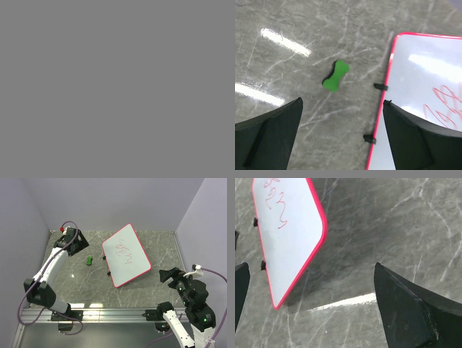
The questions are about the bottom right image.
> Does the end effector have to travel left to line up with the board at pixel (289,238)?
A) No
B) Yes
B)
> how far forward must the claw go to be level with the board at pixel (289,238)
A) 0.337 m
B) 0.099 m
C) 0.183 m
C)
